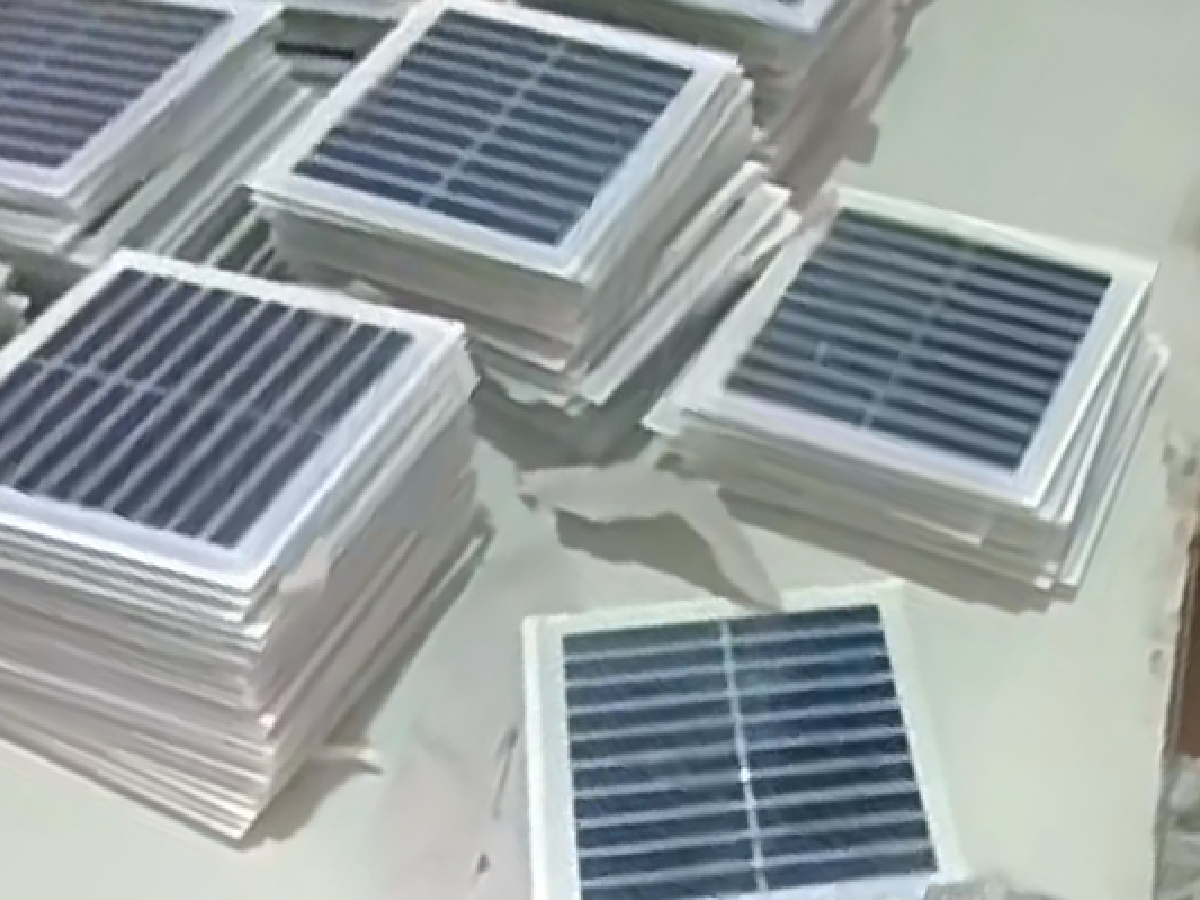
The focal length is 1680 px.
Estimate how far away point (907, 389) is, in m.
0.42
